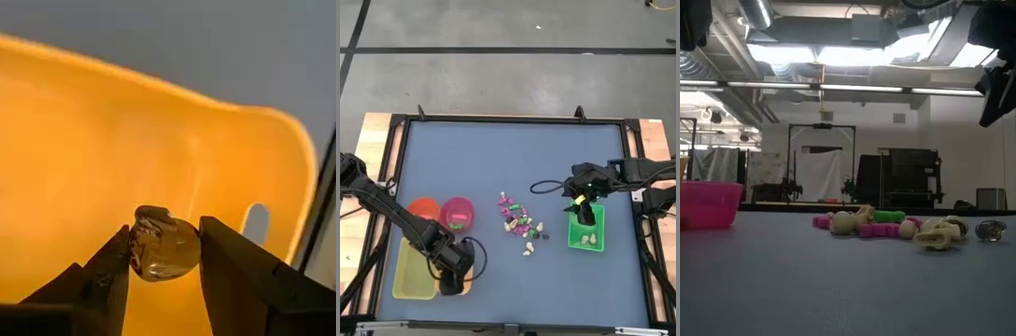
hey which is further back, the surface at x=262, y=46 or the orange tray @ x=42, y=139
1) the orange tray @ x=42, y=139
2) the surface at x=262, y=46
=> 2
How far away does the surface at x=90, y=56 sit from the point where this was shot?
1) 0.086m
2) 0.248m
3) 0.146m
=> 3
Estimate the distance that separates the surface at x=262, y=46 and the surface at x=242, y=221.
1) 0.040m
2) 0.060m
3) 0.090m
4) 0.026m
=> 3
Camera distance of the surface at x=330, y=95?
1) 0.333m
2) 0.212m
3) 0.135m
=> 2
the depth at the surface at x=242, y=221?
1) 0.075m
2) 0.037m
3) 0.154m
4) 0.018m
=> 3
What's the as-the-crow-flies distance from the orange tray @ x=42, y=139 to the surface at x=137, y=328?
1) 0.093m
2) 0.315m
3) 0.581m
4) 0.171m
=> 1
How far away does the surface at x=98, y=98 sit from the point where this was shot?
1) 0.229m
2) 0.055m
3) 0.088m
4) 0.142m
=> 4
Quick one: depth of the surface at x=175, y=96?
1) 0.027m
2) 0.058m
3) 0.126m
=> 3
